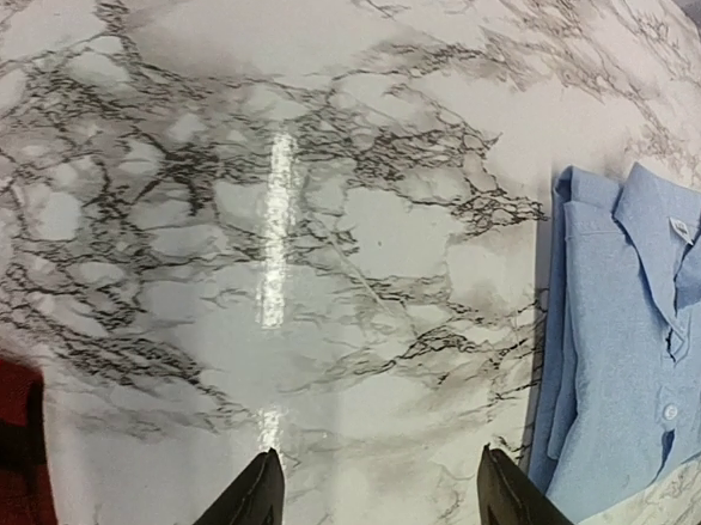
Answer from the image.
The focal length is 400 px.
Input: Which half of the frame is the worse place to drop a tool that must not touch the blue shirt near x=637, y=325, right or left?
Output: right
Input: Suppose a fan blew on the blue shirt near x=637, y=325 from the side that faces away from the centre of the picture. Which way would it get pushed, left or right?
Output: left
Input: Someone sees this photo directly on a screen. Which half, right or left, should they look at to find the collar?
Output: right
